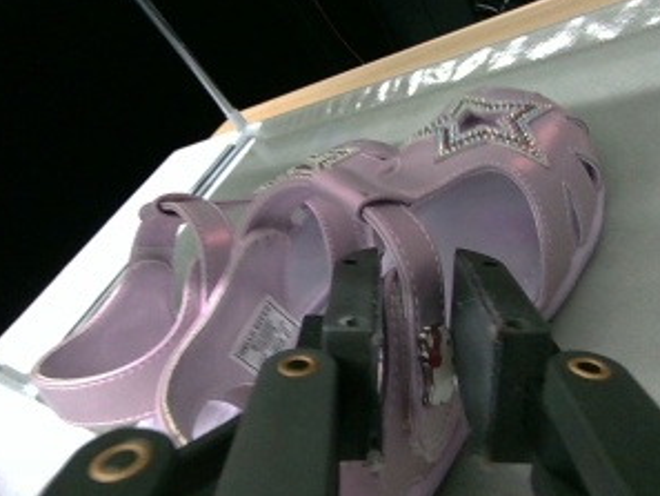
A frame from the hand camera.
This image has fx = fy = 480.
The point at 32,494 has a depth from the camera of 25.0 centimeters.
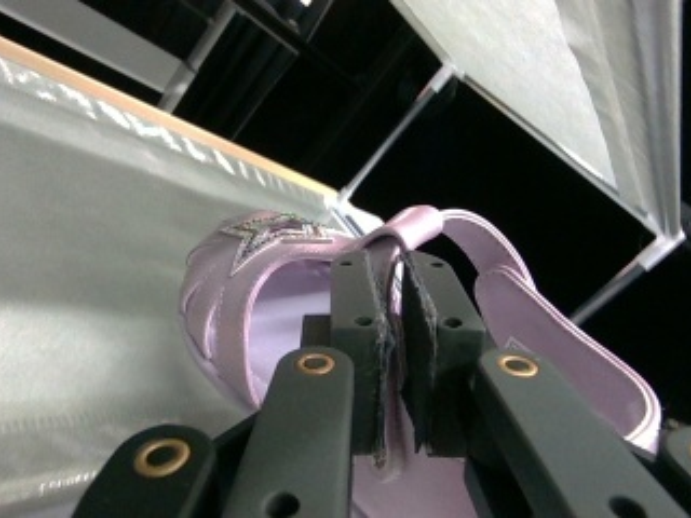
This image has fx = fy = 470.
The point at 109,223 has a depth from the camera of 23.2 centimeters.
